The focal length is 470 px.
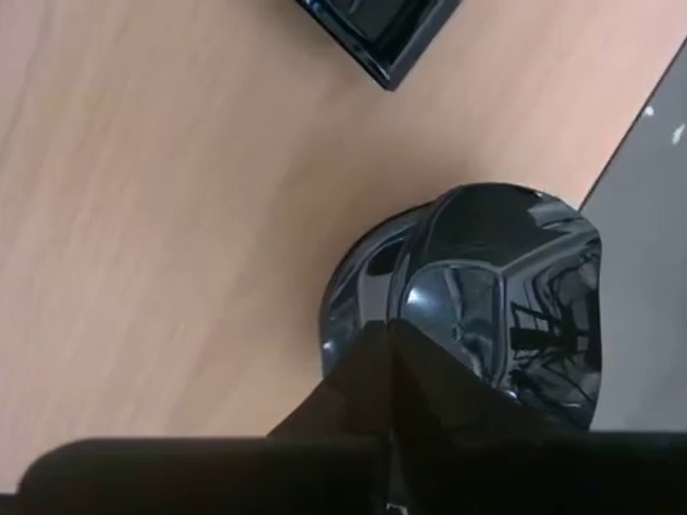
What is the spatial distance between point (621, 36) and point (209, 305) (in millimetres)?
178

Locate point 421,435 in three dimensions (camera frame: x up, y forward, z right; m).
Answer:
(-0.028, 0.074, 0.012)

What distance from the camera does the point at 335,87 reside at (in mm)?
142

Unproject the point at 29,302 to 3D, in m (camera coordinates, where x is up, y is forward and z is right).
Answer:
(-0.013, 0.136, -0.092)

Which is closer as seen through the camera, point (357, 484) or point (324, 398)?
point (357, 484)

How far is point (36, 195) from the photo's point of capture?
126 millimetres

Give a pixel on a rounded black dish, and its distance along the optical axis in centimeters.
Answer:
(498, 292), 12.8 centimeters

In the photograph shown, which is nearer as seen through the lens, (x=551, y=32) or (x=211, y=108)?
(x=211, y=108)

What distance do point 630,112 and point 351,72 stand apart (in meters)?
0.123

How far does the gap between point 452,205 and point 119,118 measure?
0.311 ft

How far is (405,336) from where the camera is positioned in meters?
0.094

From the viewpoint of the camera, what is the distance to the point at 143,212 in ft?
0.449

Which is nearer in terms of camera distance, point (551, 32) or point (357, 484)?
point (357, 484)

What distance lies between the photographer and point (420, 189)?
6.54 inches

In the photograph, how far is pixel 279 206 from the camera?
0.494ft

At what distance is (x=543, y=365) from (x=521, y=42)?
10.7cm

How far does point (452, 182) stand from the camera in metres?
0.170

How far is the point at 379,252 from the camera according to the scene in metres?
0.142
